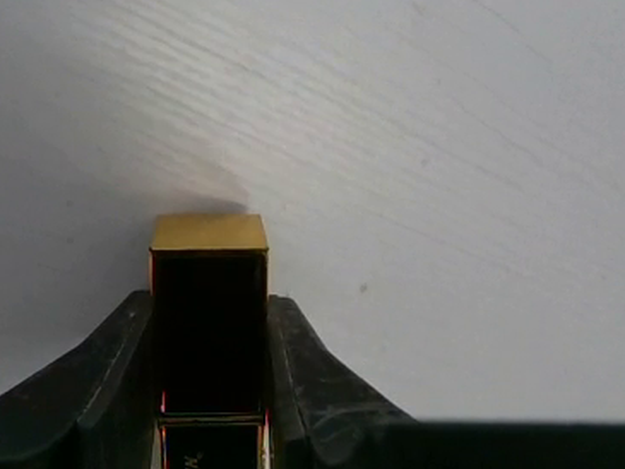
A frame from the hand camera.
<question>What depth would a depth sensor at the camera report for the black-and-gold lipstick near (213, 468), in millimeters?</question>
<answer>137</answer>
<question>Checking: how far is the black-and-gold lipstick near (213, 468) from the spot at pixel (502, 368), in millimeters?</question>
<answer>94</answer>
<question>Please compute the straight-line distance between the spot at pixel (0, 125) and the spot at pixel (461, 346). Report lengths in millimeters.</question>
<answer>128</answer>
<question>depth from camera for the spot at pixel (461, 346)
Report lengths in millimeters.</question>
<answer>186</answer>
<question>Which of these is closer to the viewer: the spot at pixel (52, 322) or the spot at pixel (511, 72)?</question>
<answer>spot at pixel (52, 322)</answer>
